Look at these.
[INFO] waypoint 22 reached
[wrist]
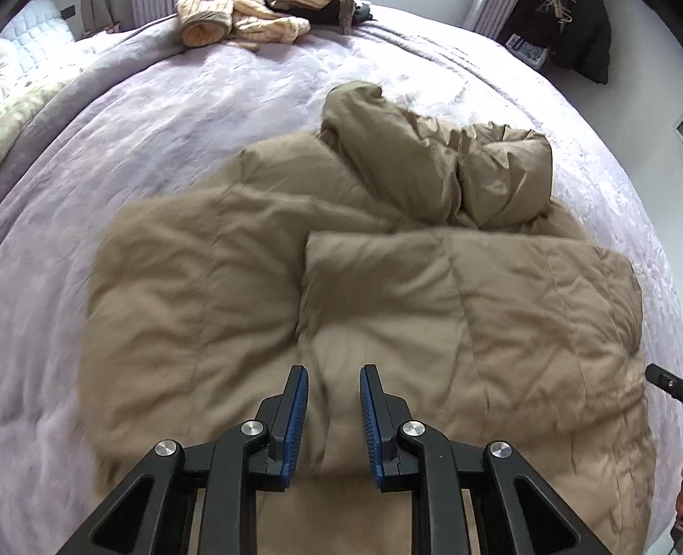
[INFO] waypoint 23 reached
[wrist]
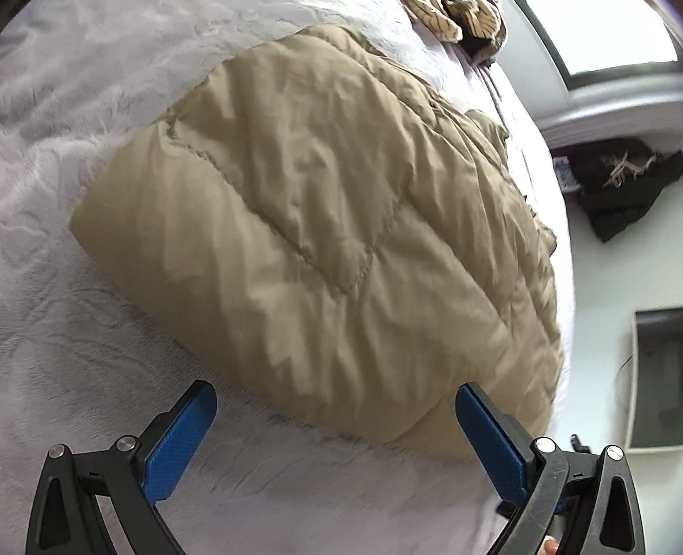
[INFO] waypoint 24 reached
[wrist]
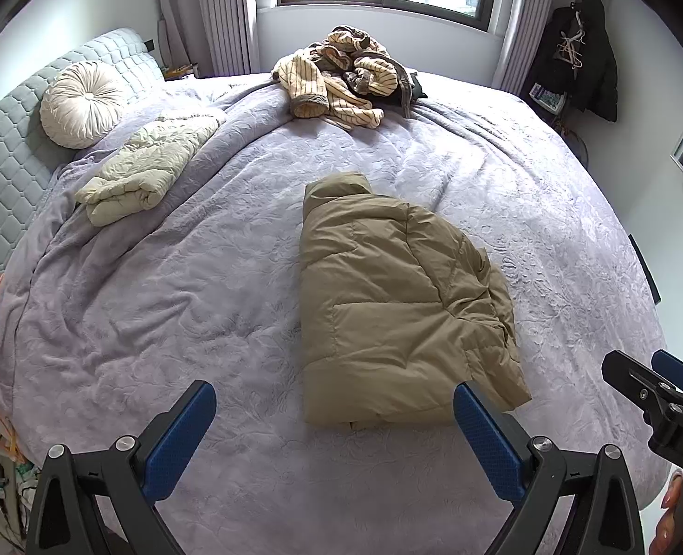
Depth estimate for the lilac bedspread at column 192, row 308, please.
406 millimeters

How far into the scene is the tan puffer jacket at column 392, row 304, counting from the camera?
302 millimeters

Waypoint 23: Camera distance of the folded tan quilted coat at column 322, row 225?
113 millimeters

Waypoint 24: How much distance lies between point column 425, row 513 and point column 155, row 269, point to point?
572 millimeters

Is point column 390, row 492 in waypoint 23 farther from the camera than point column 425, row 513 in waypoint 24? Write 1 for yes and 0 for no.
0

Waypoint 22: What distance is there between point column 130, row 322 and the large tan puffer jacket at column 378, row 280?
139 millimeters

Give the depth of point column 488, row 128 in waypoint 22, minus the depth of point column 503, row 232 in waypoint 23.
80 millimeters

